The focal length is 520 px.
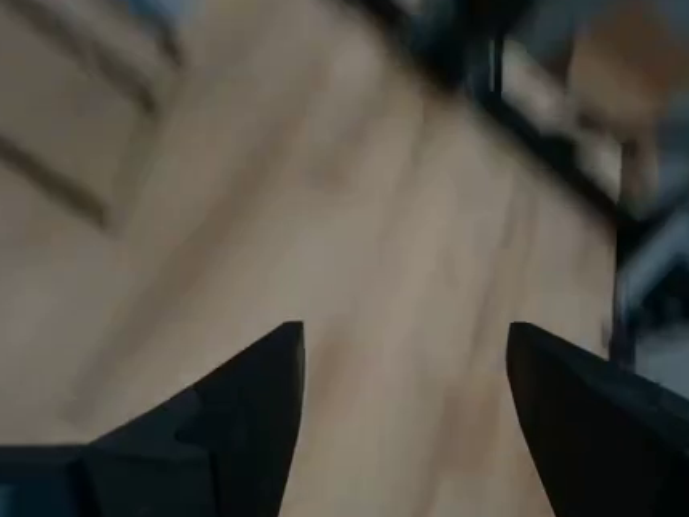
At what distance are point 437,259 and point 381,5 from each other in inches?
13.29

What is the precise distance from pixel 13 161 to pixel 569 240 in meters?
0.617

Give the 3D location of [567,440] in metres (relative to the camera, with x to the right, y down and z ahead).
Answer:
(0.035, 0.029, 0.080)

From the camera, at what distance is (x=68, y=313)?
13.32 inches

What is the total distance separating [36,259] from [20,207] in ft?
0.124

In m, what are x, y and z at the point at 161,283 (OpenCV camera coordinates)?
(-0.131, 0.018, 0.377)

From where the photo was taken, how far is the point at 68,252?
0.353 m

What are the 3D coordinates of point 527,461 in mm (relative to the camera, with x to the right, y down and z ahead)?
(176, 195, 492)

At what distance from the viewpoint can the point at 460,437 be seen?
0.461 m

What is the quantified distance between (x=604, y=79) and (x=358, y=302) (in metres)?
2.347

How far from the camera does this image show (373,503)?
39.5 cm

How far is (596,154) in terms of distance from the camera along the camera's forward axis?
783 millimetres

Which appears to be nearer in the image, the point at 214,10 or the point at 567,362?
the point at 567,362

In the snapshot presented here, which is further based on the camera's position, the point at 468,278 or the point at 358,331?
the point at 468,278

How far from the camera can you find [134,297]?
14.31 inches

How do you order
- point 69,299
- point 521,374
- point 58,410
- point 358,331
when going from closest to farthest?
point 521,374
point 58,410
point 69,299
point 358,331

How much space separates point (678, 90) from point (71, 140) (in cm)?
277.7

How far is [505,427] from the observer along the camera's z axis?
19.47 inches

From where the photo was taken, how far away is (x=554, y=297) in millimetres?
615

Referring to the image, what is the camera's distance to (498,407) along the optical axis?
0.500 metres

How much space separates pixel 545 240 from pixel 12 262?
564 millimetres

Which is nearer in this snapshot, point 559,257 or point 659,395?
point 659,395

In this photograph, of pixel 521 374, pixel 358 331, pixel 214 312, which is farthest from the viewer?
pixel 358 331
